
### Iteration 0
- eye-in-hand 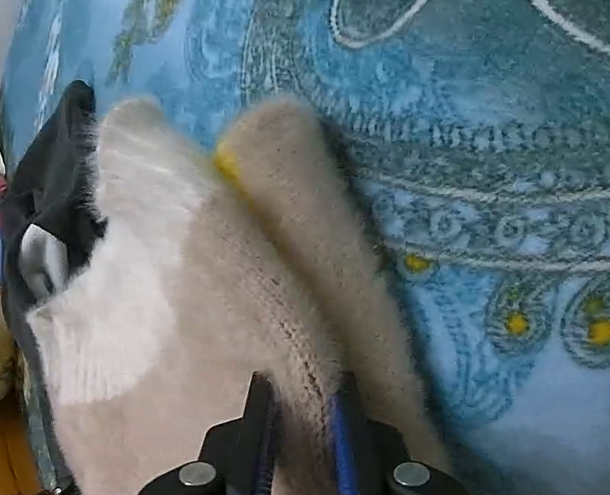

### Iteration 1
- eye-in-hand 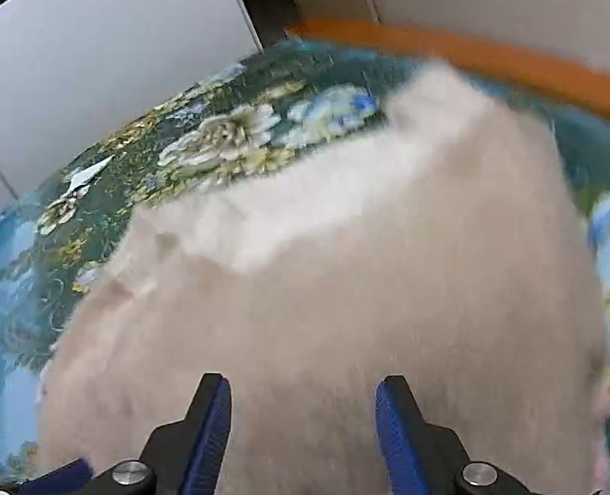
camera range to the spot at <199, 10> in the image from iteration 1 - 152.6 centimeters
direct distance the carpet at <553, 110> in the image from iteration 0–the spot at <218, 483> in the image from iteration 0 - 11.9 centimeters
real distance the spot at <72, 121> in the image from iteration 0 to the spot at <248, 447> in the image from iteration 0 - 40.6 centimeters
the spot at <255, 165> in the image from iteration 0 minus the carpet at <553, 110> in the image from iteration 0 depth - 4.7 centimeters
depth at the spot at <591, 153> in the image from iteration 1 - 47.6 centimeters
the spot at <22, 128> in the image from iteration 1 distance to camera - 135.6 centimeters
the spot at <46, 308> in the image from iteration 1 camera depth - 67.6 centimeters
